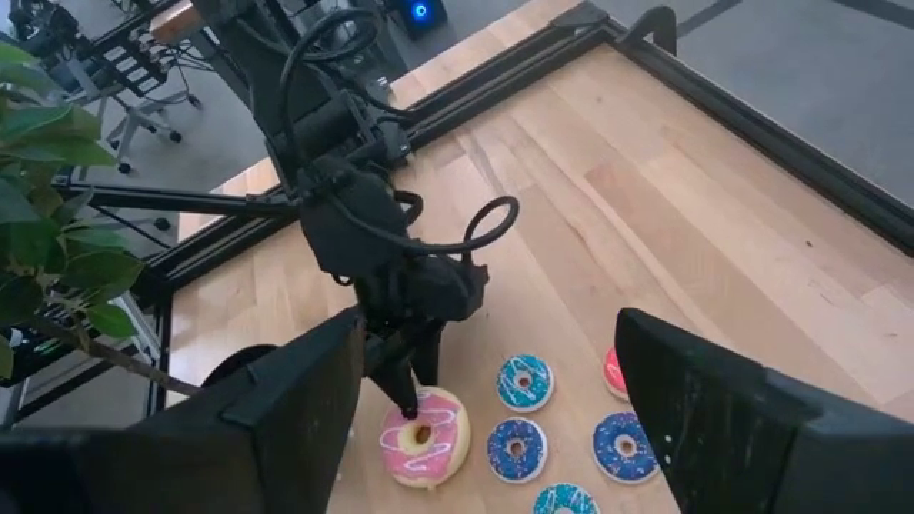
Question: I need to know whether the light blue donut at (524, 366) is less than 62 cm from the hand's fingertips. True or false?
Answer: true

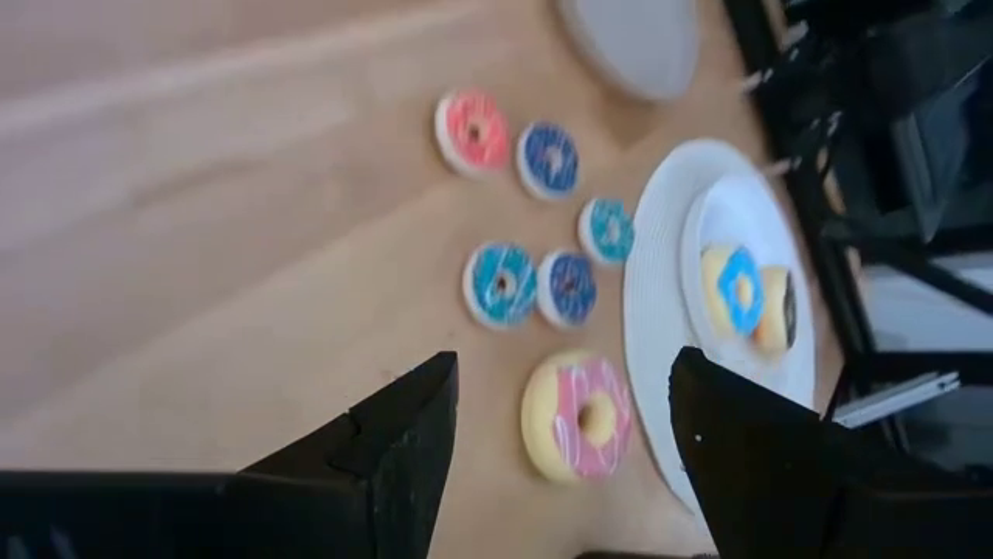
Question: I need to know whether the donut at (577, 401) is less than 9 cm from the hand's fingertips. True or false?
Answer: false

